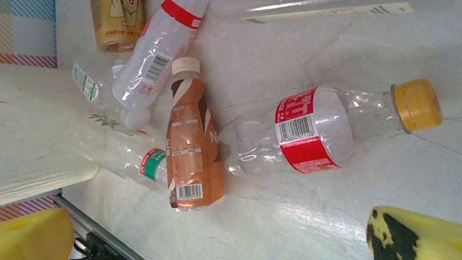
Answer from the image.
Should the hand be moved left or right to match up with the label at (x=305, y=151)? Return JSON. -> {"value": "right"}
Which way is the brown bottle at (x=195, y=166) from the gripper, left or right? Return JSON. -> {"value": "left"}
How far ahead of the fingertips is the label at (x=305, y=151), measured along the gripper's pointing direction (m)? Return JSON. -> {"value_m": 0.104}
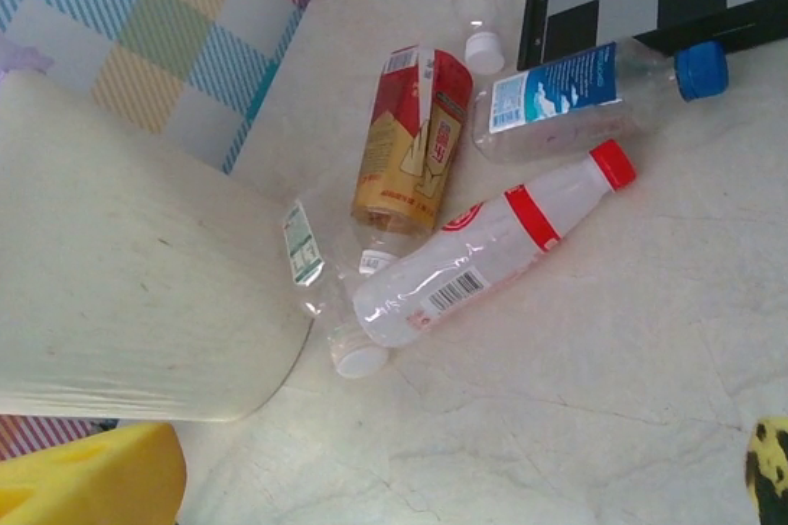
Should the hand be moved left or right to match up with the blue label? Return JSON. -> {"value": "right"}
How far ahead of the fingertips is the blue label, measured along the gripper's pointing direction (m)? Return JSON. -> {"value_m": 0.285}
